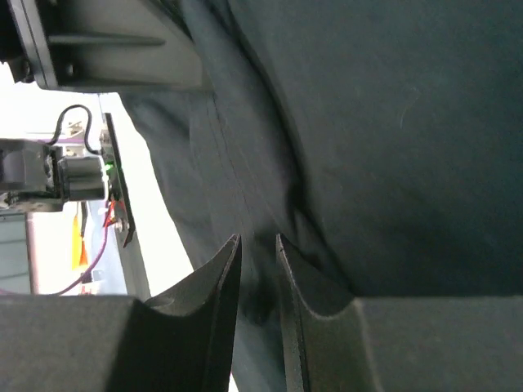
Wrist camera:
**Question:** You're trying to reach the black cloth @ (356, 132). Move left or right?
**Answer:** right

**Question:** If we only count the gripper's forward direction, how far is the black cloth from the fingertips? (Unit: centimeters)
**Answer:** 1.6

